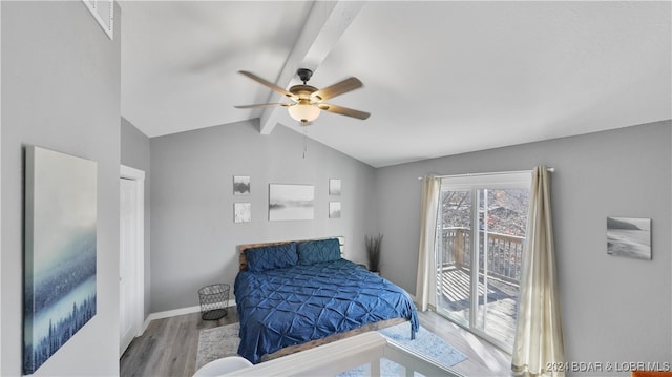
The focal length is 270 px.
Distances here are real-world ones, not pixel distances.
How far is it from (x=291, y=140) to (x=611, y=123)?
3769mm

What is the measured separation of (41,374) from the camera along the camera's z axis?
81cm

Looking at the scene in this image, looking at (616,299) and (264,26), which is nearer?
(264,26)

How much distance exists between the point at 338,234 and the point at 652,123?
154 inches

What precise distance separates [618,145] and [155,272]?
16.7 feet

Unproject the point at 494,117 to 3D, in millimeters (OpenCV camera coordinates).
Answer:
(1433, -648, 2406)

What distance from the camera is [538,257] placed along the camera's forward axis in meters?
2.48

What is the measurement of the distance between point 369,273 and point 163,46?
11.0 feet

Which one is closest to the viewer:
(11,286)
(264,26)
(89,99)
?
(11,286)

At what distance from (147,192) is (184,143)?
0.81 metres

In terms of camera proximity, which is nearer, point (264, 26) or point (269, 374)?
point (269, 374)

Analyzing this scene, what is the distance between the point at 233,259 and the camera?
4020mm

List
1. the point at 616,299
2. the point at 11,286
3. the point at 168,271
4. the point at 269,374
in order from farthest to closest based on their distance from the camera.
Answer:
the point at 168,271
the point at 616,299
the point at 11,286
the point at 269,374

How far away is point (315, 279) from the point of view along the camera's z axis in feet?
11.2

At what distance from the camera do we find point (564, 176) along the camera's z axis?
2418 millimetres

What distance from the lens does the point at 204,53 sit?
1.92 m

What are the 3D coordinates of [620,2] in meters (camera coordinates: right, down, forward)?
(1.31, -0.86, 1.22)

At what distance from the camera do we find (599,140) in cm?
220

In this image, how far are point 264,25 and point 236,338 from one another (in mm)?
3200

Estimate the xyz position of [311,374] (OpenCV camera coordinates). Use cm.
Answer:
(-6, 42, 60)

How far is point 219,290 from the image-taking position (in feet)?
12.7

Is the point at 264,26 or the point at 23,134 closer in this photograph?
the point at 23,134

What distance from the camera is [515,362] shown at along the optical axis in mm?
2564
